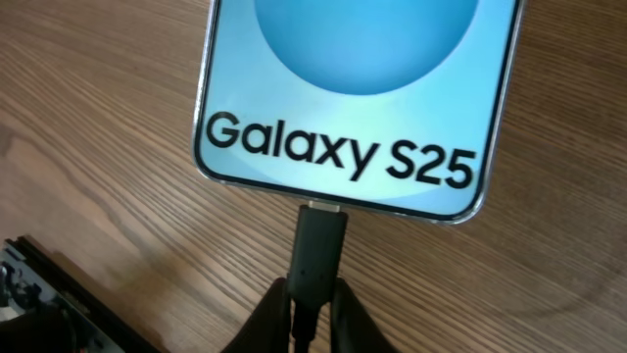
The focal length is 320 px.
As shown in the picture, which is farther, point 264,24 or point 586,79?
point 586,79

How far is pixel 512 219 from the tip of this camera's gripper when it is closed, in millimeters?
190

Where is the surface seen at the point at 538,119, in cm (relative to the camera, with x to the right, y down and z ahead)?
(15.4, -3.8, 21.3)

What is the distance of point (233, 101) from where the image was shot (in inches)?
2.99

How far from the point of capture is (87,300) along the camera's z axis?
364 millimetres

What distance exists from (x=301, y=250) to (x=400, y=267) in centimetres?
18.8

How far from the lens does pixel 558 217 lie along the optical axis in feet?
0.69

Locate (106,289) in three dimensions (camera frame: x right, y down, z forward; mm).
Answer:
(-239, 133, 368)

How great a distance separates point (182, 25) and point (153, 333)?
326mm

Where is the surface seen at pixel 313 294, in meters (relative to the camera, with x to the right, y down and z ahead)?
(0.001, 0.032, 0.085)

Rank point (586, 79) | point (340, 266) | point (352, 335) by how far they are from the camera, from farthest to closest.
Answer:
point (340, 266) → point (586, 79) → point (352, 335)

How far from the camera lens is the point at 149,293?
0.34 m

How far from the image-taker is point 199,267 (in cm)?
31.8

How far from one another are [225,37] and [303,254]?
0.189 feet

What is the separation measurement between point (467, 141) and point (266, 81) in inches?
1.87

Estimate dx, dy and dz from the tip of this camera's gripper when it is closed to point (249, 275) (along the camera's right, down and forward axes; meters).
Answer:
(-0.057, 0.059, 0.204)

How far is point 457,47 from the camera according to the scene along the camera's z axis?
69mm

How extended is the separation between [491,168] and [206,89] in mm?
68

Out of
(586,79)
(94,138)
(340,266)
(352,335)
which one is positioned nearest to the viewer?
(352,335)

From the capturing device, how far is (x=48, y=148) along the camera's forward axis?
0.39m

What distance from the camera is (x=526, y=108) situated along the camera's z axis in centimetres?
21.5

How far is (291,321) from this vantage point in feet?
0.28

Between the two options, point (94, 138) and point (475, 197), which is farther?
point (94, 138)

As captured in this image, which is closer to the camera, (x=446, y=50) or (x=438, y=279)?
(x=446, y=50)

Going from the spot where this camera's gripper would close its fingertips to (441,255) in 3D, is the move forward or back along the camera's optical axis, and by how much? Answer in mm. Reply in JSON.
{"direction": "forward", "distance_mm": 144}

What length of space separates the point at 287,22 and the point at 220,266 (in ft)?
0.91

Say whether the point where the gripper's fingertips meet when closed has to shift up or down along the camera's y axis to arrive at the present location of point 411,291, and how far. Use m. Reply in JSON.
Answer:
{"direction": "down", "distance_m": 0.056}
